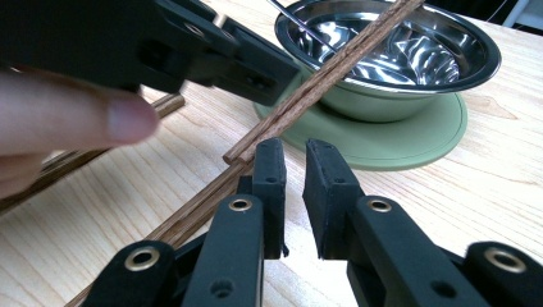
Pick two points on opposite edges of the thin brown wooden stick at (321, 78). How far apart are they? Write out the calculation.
Physical size ≈ 1.0 cm
Endpoints: (316, 72), (330, 87)
Size in the image = √((330 - 316)² + (87 - 72)²) = 21 px
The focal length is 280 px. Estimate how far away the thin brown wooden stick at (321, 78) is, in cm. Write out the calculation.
Distance from the camera = focal length × physical size / size in the image = 280 × 1.0 / 21 = 13.3 cm
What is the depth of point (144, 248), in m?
0.05
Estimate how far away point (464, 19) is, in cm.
19.5
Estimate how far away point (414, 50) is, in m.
0.21
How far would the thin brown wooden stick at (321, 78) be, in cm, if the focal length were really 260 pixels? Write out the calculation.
Distance from the camera = focal length × physical size / size in the image = 260 × 1.0 / 21 = 12.4 cm
